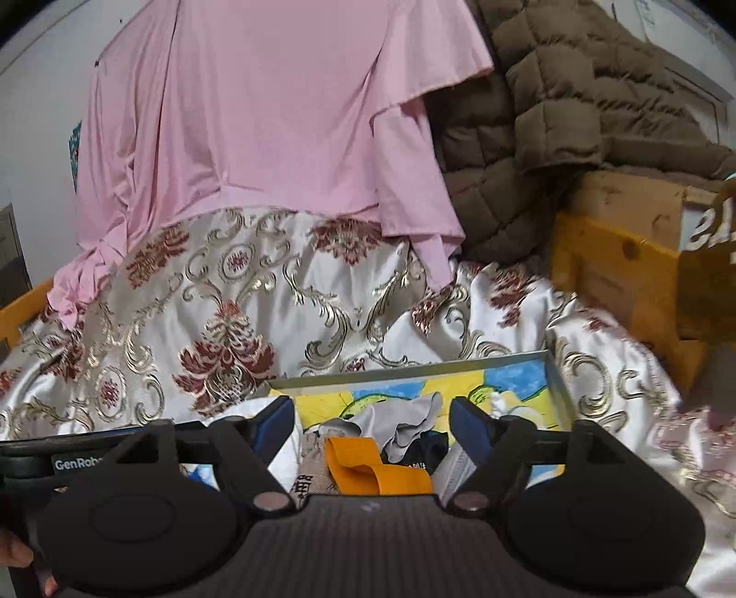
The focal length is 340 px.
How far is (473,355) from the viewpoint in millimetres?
377

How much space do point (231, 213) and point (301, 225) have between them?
149 millimetres

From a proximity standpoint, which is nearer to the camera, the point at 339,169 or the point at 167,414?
the point at 167,414

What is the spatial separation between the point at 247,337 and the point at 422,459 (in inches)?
12.07

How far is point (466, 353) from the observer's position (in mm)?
384

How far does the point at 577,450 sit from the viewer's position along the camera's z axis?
0.069 m

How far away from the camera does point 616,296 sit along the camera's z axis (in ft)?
1.125

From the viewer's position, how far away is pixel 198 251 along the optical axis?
52.3cm

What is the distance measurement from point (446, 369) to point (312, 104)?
74.5 centimetres

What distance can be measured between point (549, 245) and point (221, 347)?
52.3 cm

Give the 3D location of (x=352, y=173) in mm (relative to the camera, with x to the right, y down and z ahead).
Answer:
(-48, -359, 783)

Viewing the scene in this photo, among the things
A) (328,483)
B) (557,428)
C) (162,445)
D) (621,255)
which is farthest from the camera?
(621,255)

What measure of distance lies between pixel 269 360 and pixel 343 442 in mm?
225

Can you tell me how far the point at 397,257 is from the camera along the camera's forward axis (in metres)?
0.523

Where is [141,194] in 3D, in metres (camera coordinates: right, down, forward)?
(-0.648, -0.351, 0.752)

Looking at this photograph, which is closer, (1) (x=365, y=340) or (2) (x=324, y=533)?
(2) (x=324, y=533)

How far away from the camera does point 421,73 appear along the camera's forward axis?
1.549 ft

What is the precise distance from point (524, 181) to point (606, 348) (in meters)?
0.295

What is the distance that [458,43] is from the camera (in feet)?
1.370

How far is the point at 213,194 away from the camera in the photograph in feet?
2.064

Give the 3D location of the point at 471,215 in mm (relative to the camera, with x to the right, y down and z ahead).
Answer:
(162, -170, 526)

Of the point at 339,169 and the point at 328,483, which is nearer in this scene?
the point at 328,483

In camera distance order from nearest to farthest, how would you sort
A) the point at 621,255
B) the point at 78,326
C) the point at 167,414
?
1. the point at 621,255
2. the point at 167,414
3. the point at 78,326
